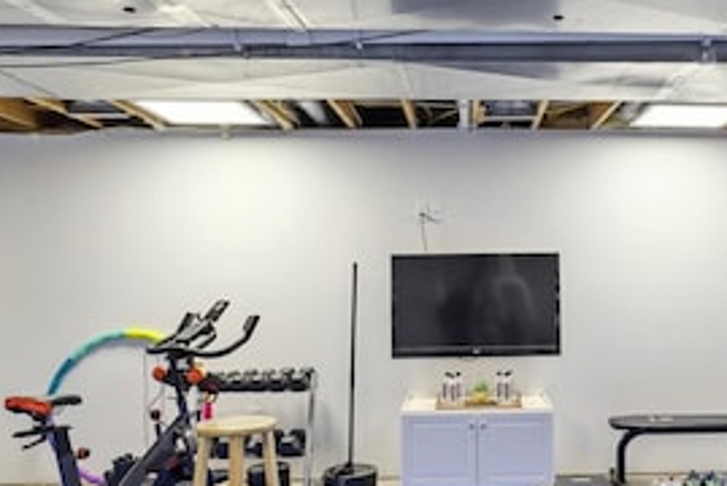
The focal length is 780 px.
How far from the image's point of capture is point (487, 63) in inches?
142

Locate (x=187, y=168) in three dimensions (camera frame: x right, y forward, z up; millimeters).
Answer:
(-1262, 6249, 545)

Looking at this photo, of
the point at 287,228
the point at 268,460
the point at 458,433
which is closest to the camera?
the point at 268,460

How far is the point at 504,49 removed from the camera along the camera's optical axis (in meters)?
3.57

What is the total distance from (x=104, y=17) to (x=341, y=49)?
0.94 meters

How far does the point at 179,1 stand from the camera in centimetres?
302

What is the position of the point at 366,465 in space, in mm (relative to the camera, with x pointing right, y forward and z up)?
(48, 5784, -1656)

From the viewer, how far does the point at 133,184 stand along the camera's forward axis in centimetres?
630

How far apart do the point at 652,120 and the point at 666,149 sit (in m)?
0.70

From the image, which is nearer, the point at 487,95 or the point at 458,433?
the point at 487,95

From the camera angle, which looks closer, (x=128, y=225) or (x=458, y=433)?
(x=458, y=433)

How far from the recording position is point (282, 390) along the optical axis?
18.4 feet

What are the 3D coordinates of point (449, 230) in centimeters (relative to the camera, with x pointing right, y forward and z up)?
(69, 595, 9)

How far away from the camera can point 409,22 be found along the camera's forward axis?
3.12m

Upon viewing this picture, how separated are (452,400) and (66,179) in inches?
131

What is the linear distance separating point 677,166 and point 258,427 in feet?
12.4

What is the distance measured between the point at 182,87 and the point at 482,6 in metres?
1.92

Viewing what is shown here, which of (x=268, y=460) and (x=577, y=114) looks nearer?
(x=268, y=460)

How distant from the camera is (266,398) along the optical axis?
6017 mm

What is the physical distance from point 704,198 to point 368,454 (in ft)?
10.6

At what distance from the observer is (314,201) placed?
610cm

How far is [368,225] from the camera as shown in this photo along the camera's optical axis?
603 centimetres

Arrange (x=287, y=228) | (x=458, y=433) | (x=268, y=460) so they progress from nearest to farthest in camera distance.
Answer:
(x=268, y=460)
(x=458, y=433)
(x=287, y=228)
